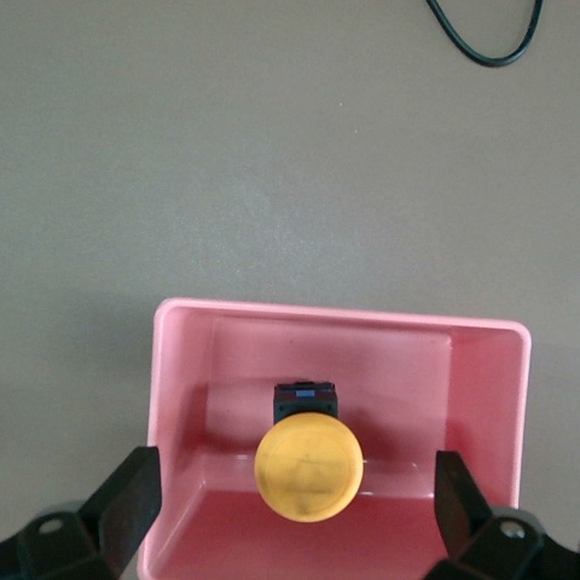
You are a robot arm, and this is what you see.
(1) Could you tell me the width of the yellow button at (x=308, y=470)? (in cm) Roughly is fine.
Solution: roughly 4 cm
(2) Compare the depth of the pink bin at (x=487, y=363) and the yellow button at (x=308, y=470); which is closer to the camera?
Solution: the yellow button
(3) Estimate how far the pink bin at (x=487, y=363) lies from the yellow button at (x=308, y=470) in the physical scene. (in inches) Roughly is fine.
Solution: roughly 4 in
